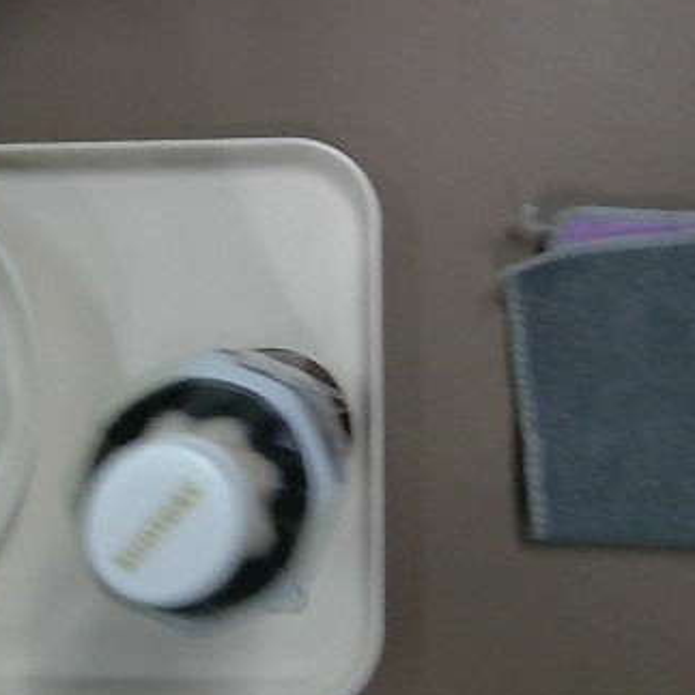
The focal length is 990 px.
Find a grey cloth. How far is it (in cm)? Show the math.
Location: (691, 347)
Edges: (684, 544), (692, 213)
Apparent size = sqrt((692 - 684)^2 + (544 - 213)^2) = 331 px
Physical size: about 12.5 cm
Distance from the camera = focal length * physical size / apparent size = 990 * 12.5 / 331 = 37.4 cm
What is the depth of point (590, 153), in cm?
39.9
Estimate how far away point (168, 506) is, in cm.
21.6
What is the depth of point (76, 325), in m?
0.402
